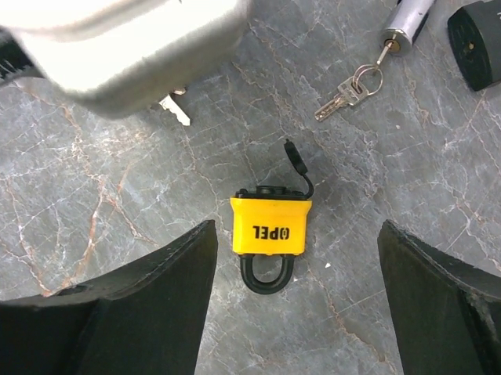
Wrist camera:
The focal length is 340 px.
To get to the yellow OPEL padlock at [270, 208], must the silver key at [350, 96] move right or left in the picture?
left
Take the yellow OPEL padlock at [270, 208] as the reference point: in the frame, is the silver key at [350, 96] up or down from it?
up
